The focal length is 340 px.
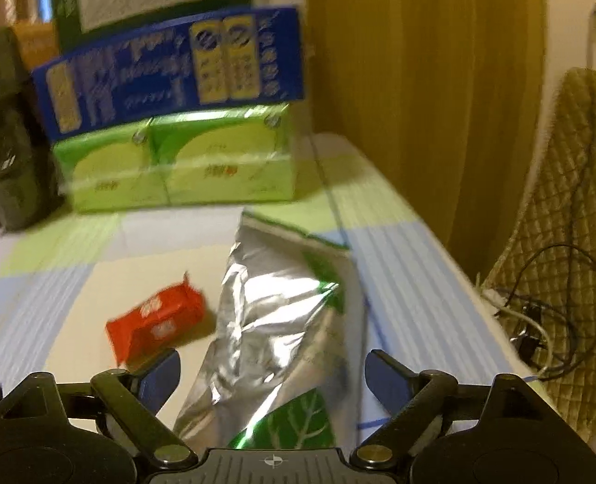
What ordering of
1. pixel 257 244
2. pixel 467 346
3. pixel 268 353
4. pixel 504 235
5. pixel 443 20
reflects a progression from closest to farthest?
1. pixel 268 353
2. pixel 257 244
3. pixel 467 346
4. pixel 443 20
5. pixel 504 235

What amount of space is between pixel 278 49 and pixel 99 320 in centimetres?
25.9

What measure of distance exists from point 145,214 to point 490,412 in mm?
350

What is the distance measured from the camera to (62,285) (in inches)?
9.74

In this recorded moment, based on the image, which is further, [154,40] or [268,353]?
[154,40]

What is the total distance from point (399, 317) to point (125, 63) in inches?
12.38

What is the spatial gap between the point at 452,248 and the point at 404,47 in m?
0.446

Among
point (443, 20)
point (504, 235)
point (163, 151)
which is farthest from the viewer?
point (504, 235)

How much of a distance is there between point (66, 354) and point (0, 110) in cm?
30.2

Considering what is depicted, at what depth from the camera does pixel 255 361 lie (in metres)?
0.124

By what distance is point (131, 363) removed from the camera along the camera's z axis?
17.5 cm

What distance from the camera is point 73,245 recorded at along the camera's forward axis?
0.983ft

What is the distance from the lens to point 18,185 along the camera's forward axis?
0.996 ft

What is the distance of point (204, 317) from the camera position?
8.39 inches

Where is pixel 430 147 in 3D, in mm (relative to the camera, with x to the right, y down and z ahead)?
(241, -174, 583)

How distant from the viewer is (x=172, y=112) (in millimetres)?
294

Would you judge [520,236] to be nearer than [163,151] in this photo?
No

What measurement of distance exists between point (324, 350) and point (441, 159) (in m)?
0.576

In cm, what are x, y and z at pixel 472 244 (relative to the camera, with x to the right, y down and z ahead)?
(40.8, -0.1, 73.6)

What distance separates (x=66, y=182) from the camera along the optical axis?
12.70 inches

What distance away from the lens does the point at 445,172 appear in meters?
0.618

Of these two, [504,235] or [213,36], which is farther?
[504,235]

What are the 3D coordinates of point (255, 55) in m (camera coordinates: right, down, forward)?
(-0.033, -0.162, 0.267)
